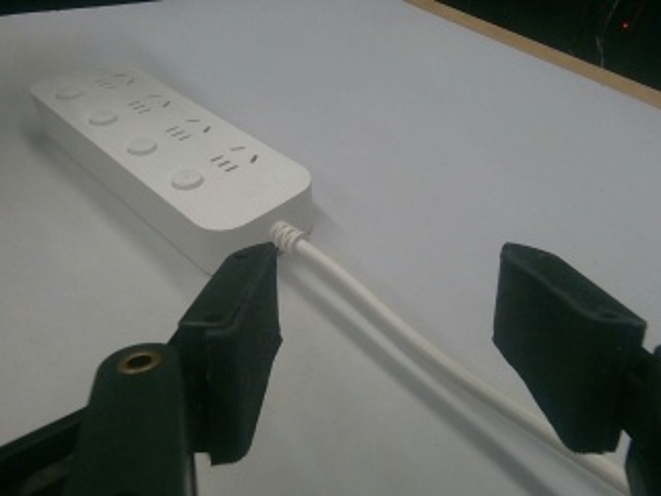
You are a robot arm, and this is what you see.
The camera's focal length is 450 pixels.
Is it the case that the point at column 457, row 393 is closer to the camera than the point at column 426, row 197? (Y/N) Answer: Y
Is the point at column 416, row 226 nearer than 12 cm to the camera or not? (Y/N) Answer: N
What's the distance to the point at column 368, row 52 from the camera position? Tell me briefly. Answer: It's roughly 44.7 cm from the lens.
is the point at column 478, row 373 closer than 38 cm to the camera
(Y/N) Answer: Y
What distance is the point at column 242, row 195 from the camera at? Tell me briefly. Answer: Roughly 21.8 cm.
